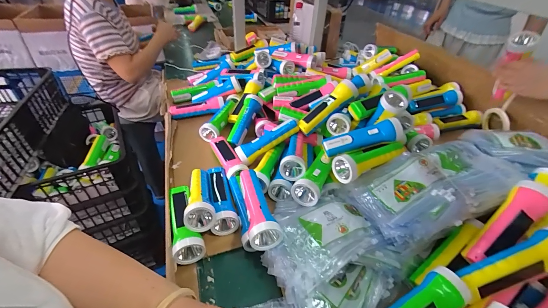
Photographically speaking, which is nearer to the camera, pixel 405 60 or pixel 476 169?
pixel 476 169

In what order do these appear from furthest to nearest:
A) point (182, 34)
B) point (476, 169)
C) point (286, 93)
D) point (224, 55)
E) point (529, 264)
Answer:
point (182, 34), point (224, 55), point (286, 93), point (476, 169), point (529, 264)

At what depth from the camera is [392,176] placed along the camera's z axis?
48.0cm

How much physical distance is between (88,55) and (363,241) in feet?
3.854

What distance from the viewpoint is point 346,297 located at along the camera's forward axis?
38.0 cm

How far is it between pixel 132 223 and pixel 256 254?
0.681 metres

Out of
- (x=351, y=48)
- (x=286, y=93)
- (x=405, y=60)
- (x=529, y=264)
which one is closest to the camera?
(x=529, y=264)

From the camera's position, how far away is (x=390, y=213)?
0.437 meters

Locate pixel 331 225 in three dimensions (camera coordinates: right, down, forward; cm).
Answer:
(9.8, 12.3, 43.3)

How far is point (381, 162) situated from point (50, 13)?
6.383ft

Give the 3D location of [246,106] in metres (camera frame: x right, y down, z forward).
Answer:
(-0.081, -0.142, 0.755)

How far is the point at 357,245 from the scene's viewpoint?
395 millimetres

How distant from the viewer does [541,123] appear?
0.678 metres

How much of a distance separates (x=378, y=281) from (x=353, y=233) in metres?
0.079

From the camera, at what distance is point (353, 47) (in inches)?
48.67

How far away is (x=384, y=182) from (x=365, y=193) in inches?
1.62

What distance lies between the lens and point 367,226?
437 millimetres

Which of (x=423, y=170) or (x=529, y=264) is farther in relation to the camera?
(x=423, y=170)

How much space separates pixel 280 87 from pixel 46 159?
79.0 cm

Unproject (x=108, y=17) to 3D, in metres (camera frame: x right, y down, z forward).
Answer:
(-0.605, -0.500, 0.927)

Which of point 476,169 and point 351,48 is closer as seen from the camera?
point 476,169

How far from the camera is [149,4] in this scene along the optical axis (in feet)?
5.544

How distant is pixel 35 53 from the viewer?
1.309m
